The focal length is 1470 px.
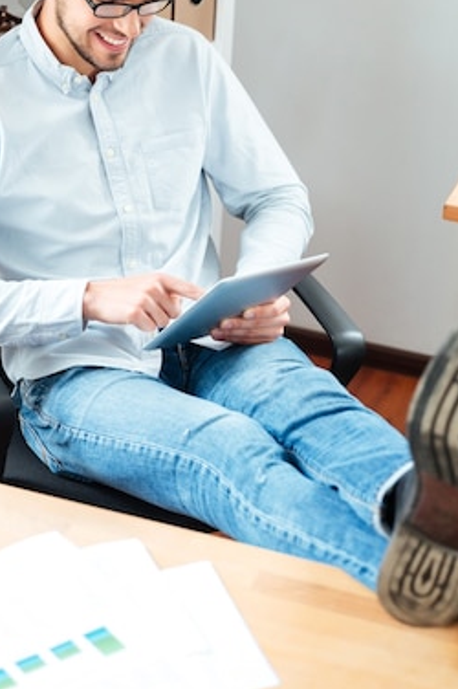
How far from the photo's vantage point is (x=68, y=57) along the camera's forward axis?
2068mm

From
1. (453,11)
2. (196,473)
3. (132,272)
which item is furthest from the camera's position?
(453,11)

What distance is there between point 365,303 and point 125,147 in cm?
130

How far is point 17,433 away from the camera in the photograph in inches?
81.9

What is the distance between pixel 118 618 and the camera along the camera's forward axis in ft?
4.51

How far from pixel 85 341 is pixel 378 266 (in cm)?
132

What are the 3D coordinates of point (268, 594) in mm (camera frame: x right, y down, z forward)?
(38, 242, 1423)

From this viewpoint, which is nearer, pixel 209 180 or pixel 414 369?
pixel 209 180

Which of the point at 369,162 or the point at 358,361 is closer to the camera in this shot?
the point at 358,361

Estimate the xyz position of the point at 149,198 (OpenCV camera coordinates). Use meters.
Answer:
(-0.12, -0.21, 2.14)

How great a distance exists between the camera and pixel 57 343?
2041 millimetres

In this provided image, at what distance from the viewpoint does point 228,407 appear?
2016 mm

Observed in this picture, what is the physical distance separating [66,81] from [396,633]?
1008 mm

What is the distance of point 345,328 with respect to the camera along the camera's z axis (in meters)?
2.03

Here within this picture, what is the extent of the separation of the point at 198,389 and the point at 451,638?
30.7 inches

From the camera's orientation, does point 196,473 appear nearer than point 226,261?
Yes

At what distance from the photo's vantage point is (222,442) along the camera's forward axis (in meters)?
1.79

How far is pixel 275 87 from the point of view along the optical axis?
10.4 feet

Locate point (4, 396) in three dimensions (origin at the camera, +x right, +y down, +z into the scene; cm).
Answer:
(-28, 7, 184)

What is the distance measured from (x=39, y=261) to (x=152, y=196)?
0.64 feet

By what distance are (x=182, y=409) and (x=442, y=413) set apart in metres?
0.65

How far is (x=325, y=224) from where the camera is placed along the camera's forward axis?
3.26 metres

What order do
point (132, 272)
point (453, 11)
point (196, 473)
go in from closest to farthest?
point (196, 473)
point (132, 272)
point (453, 11)
